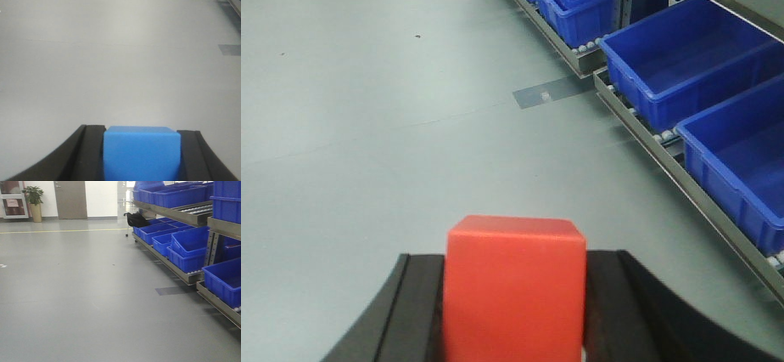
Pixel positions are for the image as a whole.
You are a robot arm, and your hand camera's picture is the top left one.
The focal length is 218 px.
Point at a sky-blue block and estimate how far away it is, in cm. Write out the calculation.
Pixel: (142, 164)
Edges: (104, 169), (178, 170)
Size in pixels = √((178 - 104)² + (170 - 169)²) = 74 px
Actual size ≈ 3.2 cm
Distance = focal length × actual size / size in pixels = 218 × 3.2 / 74 = 9.4 cm
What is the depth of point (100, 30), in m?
1.903
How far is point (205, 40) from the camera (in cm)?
195.5
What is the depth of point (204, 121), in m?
1.330
